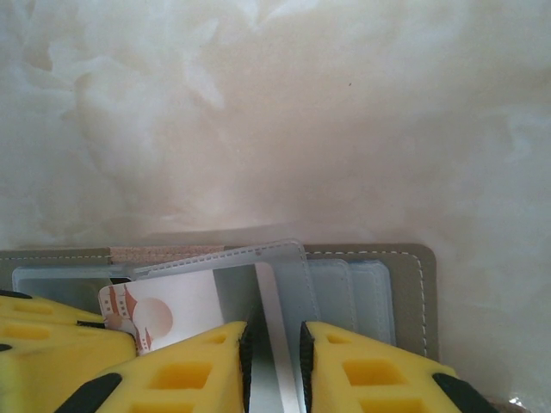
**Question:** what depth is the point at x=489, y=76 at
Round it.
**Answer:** From the look of it, the point at x=489, y=76 is 0.08m from the camera.

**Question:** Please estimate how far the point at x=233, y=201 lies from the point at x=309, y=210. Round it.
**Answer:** The actual distance between the point at x=233, y=201 and the point at x=309, y=210 is close to 0.02m.

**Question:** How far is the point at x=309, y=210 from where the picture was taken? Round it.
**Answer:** From the look of it, the point at x=309, y=210 is 0.10m from the camera.

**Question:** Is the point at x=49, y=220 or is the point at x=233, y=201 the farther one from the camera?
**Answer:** Between the point at x=49, y=220 and the point at x=233, y=201, the greater distance from the camera belongs to the point at x=49, y=220.

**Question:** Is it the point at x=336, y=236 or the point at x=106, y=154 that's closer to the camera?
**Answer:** Of the two, the point at x=336, y=236 and the point at x=106, y=154, the one nearest the camera is the point at x=336, y=236.

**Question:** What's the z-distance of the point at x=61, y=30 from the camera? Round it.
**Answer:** The point at x=61, y=30 is at a depth of 0.12m.

